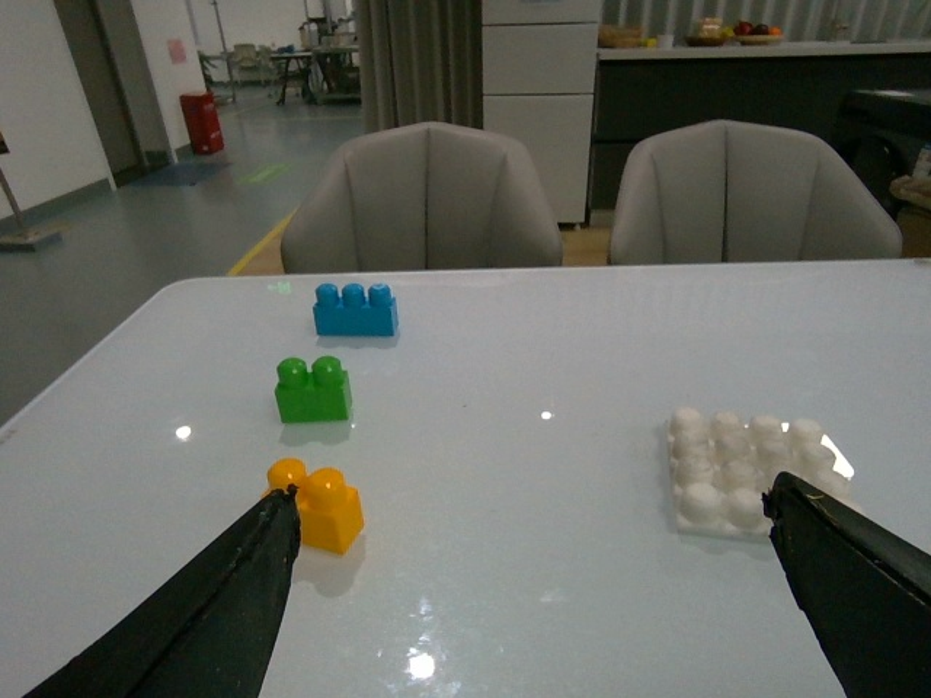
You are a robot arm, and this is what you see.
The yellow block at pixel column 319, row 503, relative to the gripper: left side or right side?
left
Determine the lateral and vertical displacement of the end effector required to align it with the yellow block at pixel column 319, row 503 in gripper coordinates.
left by 108 mm / down by 216 mm
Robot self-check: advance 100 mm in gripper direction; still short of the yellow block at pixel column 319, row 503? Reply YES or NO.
YES
